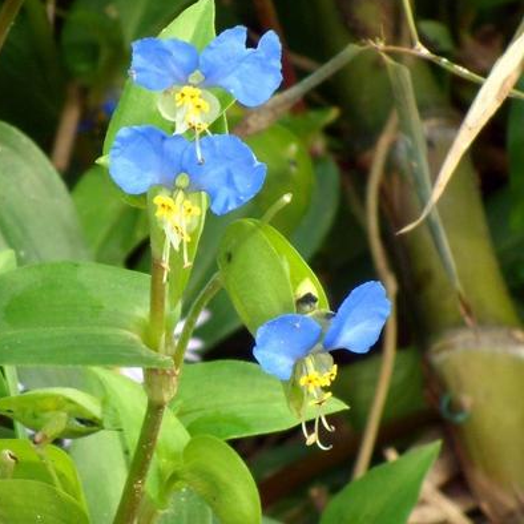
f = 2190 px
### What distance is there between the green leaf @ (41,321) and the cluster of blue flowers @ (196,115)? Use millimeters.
My estimate is 51 millimeters.

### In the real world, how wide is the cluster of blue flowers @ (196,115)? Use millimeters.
About 28 millimeters across.

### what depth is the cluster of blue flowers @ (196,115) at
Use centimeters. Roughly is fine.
It's about 43 centimeters away.

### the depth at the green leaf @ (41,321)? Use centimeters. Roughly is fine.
The green leaf @ (41,321) sits about 43 centimeters away.

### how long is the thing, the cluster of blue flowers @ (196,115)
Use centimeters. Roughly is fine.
around 5 centimeters

